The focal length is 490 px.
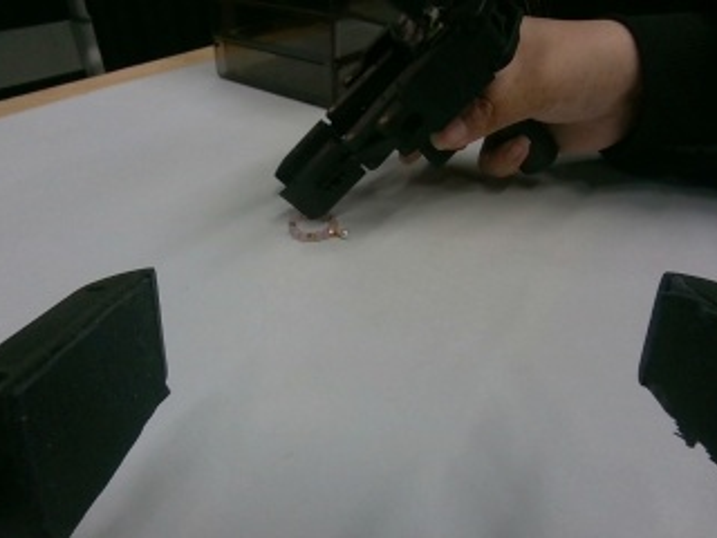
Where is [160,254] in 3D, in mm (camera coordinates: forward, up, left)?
(237, 7, 97)

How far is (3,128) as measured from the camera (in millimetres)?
345

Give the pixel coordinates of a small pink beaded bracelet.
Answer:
[319, 234]

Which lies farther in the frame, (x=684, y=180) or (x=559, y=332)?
(x=684, y=180)

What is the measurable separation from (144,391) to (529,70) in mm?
231

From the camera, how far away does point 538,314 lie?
21.3 centimetres

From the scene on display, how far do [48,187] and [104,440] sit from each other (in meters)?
0.265

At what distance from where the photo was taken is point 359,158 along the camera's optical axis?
236 mm

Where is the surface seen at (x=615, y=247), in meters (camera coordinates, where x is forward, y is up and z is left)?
(0.255, 0.011, -0.135)

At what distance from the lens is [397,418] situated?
6.65 inches

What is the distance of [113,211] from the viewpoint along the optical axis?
0.872 ft

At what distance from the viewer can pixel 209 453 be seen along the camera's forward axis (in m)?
0.156

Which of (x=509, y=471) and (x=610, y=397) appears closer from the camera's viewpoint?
(x=509, y=471)

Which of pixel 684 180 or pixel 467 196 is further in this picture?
pixel 684 180

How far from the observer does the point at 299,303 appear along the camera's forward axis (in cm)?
21.3

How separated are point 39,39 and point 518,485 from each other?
6.325 ft

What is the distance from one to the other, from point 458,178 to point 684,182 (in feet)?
0.488

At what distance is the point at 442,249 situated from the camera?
0.816 ft
